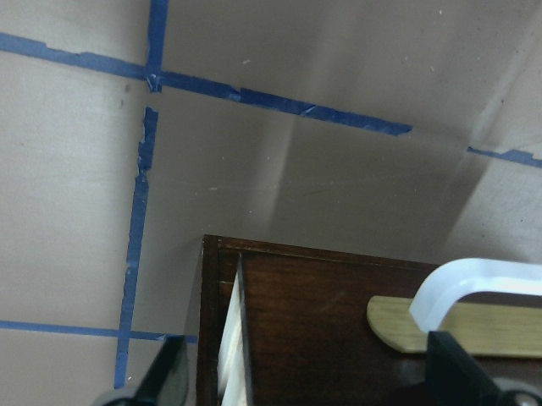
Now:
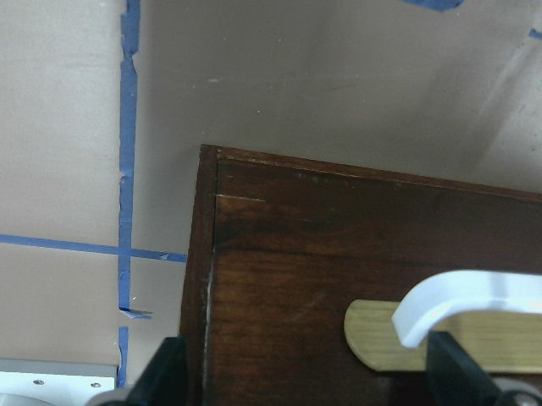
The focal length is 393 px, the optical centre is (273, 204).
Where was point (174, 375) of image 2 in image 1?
on the gripper
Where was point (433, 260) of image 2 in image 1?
hidden
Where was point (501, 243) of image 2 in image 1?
hidden
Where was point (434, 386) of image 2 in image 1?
on the gripper
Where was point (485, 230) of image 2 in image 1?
hidden
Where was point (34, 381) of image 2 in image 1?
out of view
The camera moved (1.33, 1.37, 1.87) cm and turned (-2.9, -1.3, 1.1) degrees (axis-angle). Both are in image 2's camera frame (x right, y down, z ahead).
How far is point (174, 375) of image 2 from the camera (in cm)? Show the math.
Same point in image 1: it moves with the camera, so can't triangulate
Depth: about 12.9 cm
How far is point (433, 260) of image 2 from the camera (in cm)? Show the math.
Same point in image 1: hidden, so can't triangulate
Depth: about 22.9 cm
